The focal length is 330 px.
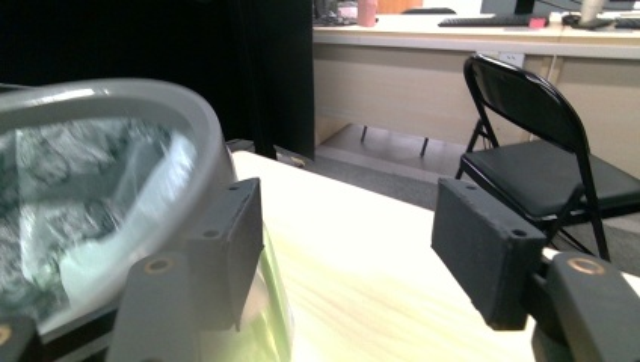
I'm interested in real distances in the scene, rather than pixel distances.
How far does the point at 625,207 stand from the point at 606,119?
48.5 cm

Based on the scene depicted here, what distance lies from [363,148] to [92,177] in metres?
1.91

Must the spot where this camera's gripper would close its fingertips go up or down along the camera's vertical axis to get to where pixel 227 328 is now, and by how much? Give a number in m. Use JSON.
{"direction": "down", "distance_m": 0.025}

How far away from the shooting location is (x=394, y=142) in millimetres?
2105

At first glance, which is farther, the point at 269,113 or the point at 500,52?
the point at 269,113

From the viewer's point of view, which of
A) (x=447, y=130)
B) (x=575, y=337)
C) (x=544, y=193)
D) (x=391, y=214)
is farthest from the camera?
(x=447, y=130)

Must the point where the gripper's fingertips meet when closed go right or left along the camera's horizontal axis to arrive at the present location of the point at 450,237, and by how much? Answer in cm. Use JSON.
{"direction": "right", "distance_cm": 3.0}

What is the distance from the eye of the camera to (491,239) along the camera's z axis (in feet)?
0.25

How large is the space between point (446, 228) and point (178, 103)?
154mm

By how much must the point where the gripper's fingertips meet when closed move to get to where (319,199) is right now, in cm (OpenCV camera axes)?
(-0.8, 2.5, 46.7)

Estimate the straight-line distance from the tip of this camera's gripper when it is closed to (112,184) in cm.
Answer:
19.2

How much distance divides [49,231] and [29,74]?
1.24 m

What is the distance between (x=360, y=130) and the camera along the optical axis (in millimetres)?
2308

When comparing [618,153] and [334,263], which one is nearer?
[334,263]

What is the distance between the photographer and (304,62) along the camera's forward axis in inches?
57.23

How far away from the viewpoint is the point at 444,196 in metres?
0.10

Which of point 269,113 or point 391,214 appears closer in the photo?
point 391,214

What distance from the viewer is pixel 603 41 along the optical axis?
1.07 m

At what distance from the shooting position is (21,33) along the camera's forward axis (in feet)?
3.43

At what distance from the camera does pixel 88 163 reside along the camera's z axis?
0.23 meters

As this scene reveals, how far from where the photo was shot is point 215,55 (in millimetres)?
1617

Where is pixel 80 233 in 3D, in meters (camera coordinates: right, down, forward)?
(-0.159, 0.035, 0.218)

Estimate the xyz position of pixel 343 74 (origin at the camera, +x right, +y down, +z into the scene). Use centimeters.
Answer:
(13.1, -56.3, 173.0)

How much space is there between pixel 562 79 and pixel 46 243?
1503mm

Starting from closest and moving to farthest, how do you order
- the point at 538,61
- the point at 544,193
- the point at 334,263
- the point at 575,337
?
1. the point at 575,337
2. the point at 334,263
3. the point at 544,193
4. the point at 538,61

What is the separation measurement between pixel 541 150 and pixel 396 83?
709 mm

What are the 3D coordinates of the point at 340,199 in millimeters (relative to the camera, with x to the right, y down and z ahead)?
(38, 33, 574)
